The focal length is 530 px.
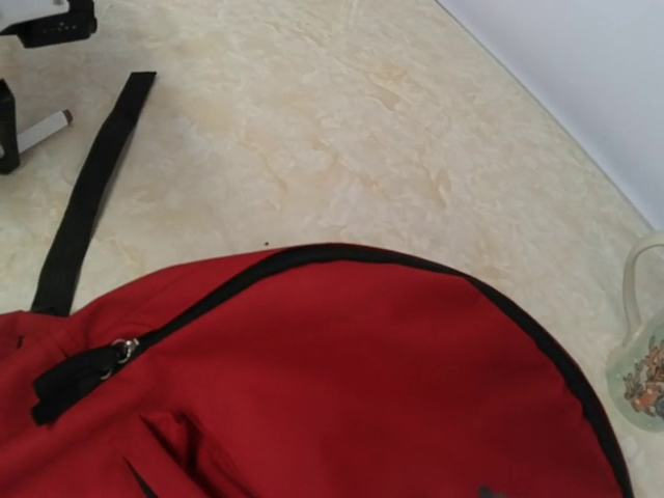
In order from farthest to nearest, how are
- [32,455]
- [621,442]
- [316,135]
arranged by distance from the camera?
[316,135], [621,442], [32,455]

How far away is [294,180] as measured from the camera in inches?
16.41

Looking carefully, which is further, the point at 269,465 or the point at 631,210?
the point at 631,210

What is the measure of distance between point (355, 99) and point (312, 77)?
4.8 centimetres

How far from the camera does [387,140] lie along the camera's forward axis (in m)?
0.47

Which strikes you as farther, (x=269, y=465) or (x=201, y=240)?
(x=201, y=240)

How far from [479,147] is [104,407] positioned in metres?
0.40

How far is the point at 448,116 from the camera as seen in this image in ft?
1.69

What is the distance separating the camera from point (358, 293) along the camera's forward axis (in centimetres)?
27.5

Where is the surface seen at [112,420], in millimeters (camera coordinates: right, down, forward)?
(-106, 84, 243)

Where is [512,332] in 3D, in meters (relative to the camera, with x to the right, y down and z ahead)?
(0.100, 0.045, 0.275)

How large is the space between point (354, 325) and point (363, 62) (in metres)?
0.35

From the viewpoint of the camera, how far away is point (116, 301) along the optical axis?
0.881 feet

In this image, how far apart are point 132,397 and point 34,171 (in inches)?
8.26

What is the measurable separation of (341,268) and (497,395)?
0.11 meters

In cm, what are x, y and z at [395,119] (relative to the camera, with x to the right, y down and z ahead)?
(6.5, -12.3, 49.1)

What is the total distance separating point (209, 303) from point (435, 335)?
119mm

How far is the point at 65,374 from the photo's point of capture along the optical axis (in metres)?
0.25

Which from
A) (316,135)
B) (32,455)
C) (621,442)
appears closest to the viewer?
(32,455)

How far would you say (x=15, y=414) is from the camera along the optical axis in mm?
235

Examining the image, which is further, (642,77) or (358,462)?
(642,77)

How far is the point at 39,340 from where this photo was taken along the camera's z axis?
0.837 ft

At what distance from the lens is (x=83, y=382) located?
0.25 metres
